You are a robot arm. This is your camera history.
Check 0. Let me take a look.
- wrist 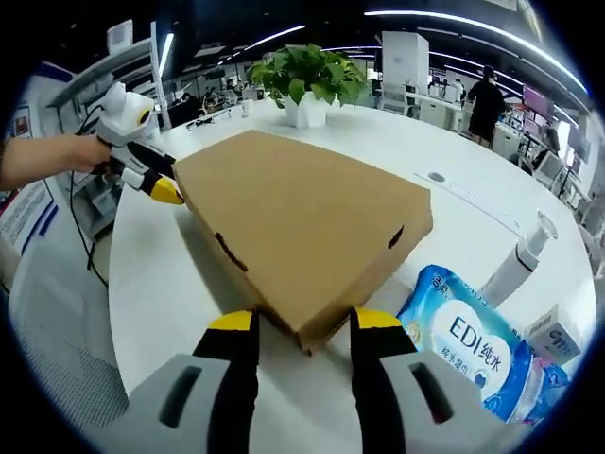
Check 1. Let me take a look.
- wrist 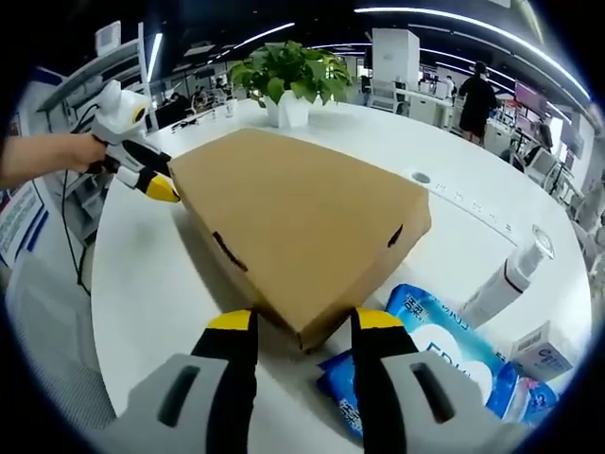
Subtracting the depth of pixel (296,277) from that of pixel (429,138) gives 17in.
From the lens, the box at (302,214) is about 5in away.
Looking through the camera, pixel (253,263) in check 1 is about 4in away.
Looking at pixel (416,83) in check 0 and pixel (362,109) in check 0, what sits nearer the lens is pixel (362,109) in check 0.
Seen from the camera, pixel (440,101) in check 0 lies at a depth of 80in.
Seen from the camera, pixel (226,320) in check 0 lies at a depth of 4in.
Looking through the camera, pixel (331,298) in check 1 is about 3in away.
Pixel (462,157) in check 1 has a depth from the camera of 17in.
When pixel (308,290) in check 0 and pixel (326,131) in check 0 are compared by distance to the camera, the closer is pixel (308,290) in check 0.
